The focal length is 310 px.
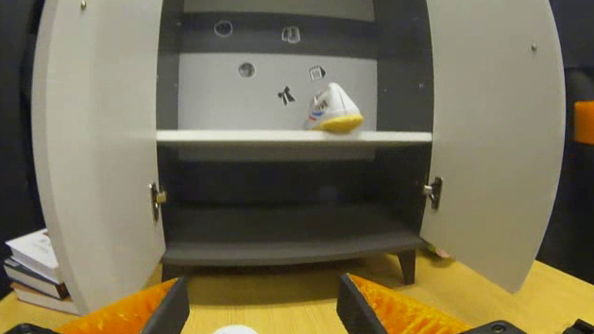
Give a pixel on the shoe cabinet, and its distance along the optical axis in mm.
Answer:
[289, 81], 668 mm

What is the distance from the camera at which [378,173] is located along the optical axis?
68.1cm

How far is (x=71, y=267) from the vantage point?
0.524ft

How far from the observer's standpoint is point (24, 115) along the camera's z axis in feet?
1.94

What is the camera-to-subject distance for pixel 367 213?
0.61 m

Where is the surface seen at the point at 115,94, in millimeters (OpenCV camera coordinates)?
(-176, -79, 248)

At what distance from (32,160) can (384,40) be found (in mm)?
1043

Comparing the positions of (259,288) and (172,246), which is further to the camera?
(259,288)

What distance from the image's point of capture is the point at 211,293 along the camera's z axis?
1.603 feet

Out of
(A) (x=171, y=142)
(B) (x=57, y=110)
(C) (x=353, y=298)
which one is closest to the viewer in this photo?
(C) (x=353, y=298)

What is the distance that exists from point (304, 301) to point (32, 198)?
32.66 inches

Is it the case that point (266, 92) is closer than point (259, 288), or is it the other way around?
point (259, 288)

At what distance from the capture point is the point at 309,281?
544 millimetres

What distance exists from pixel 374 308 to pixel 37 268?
53.1 centimetres

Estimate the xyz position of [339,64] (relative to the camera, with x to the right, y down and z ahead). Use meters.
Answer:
(0.105, -0.276, 0.678)

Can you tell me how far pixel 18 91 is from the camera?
0.55 meters

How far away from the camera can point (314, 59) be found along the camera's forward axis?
0.67 metres

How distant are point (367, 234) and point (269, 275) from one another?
21.6 cm
